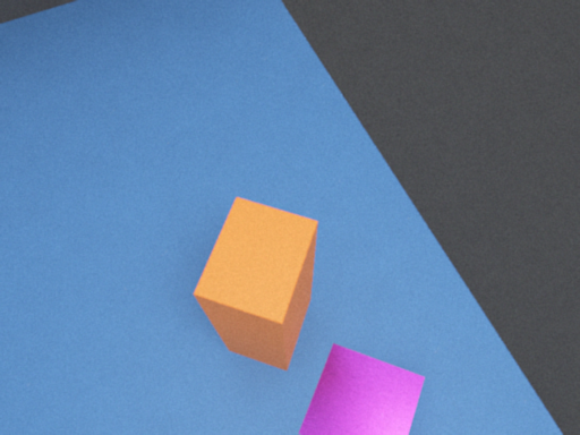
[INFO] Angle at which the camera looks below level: 64 deg
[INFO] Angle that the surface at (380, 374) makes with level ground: 12 deg
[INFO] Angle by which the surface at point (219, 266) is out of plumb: 90 deg
